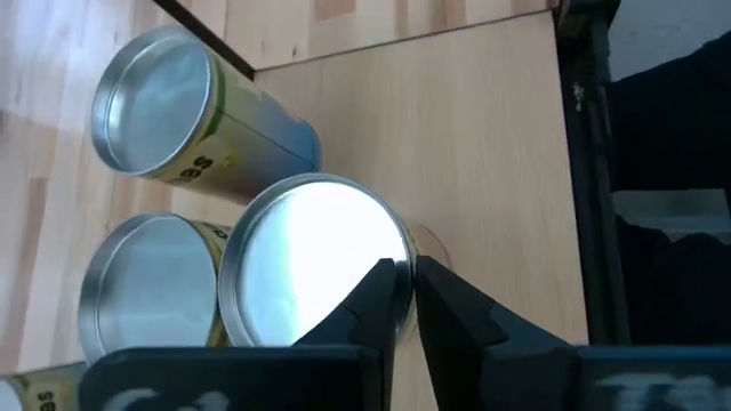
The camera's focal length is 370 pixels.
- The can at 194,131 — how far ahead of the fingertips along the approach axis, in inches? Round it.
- 2 inches
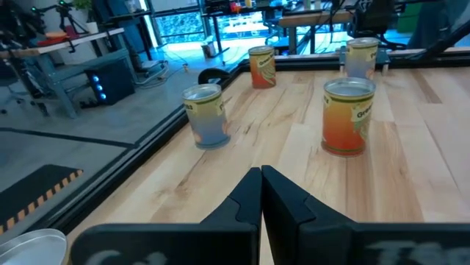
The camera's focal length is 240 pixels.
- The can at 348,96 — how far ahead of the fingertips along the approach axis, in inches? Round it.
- 8 inches
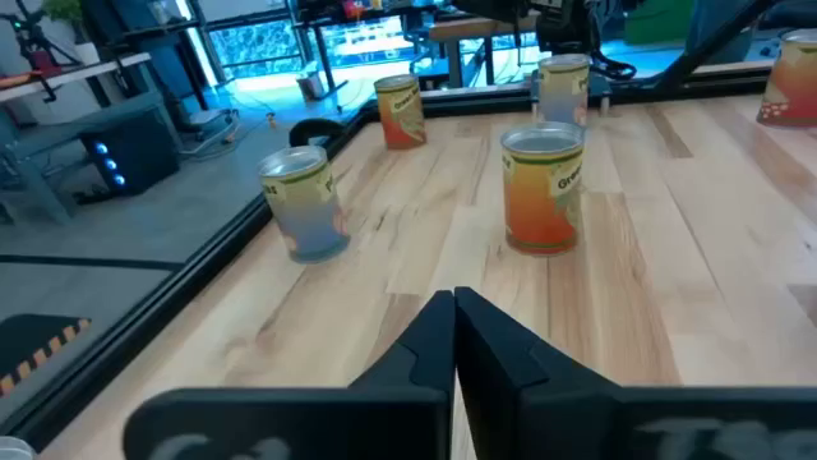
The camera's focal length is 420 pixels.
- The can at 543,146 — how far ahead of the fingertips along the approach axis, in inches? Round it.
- 9 inches
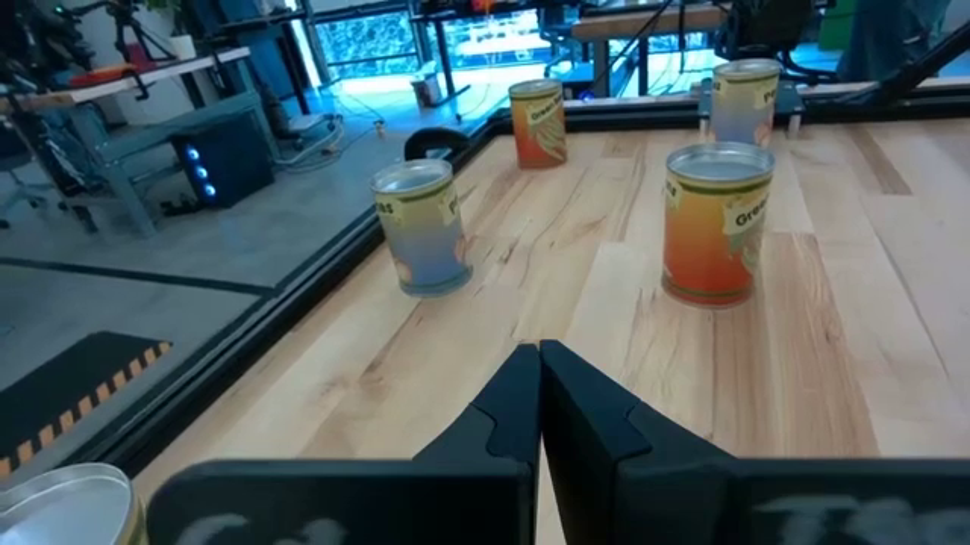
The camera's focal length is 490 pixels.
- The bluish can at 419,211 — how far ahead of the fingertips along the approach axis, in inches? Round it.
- 11 inches
